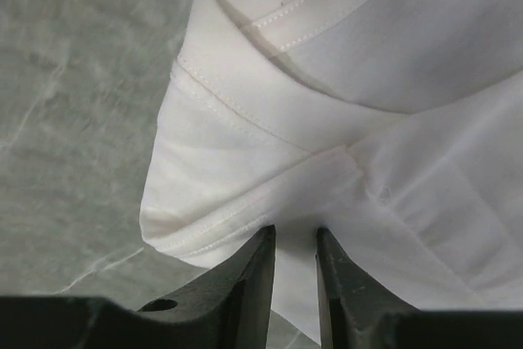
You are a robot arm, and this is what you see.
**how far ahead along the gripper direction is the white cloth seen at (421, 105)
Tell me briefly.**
Estimated 0.019 m.

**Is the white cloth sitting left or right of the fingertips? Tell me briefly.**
From what I can see, right.

